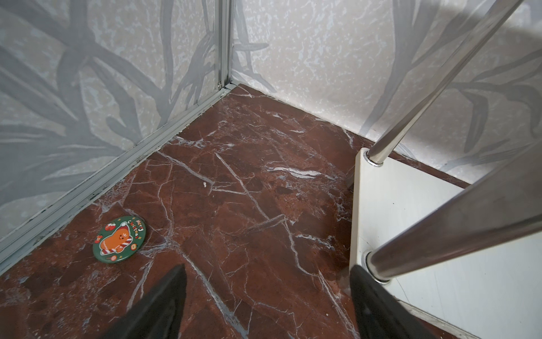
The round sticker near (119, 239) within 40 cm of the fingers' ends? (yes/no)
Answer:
yes
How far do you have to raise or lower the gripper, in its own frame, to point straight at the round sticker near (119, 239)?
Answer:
7.1 cm down
